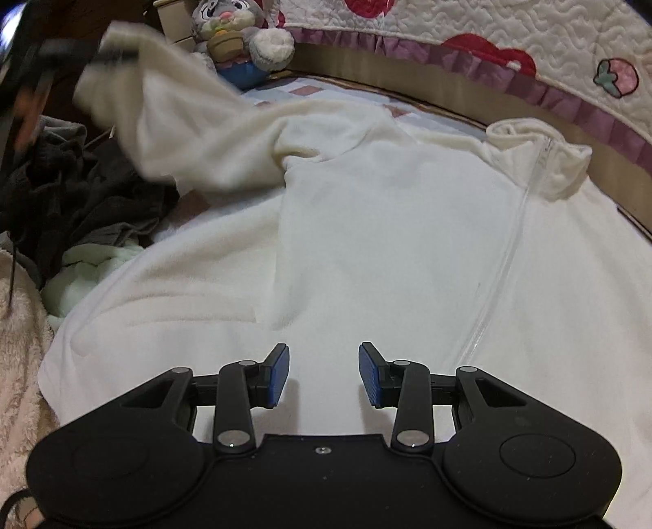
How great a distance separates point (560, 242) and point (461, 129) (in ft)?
0.961

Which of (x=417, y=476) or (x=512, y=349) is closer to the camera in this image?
(x=417, y=476)

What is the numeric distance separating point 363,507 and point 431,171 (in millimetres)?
342

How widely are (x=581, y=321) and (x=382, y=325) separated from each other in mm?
179

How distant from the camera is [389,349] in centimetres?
20.8

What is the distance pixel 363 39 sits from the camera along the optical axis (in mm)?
518

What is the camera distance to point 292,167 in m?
0.320

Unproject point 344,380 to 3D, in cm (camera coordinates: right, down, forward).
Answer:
(1.5, 6.6, 19.9)

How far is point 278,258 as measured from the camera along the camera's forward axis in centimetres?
26.8

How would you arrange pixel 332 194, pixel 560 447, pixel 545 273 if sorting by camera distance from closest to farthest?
pixel 560 447
pixel 545 273
pixel 332 194

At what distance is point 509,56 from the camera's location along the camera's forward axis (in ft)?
1.010

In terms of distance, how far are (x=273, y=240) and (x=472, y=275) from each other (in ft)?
0.595

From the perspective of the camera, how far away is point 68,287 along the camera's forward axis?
27.8 cm

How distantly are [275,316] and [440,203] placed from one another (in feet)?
0.657

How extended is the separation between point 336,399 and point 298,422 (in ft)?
0.096

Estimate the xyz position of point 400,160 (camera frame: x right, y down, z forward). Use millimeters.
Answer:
(88, -139, 317)

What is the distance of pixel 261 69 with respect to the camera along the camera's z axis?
62.3 centimetres

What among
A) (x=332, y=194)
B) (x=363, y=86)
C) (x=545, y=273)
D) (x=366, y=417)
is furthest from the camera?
(x=363, y=86)

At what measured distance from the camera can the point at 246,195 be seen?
0.348m

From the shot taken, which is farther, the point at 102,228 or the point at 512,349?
the point at 102,228

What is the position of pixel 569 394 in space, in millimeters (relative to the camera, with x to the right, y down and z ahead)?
(183, 82, 159)

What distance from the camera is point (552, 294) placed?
0.210m

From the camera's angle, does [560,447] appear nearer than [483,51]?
Yes
